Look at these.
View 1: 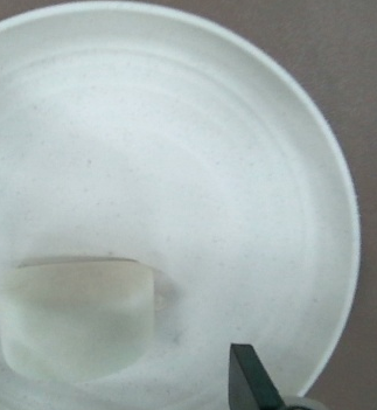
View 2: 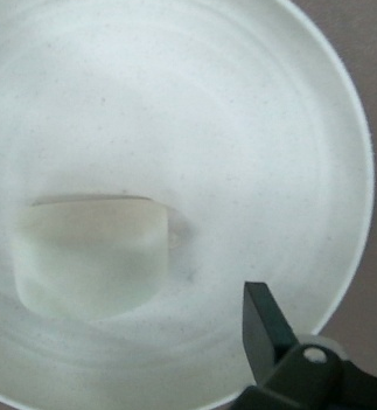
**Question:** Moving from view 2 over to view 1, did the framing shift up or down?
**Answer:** up

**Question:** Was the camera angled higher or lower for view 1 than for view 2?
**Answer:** higher

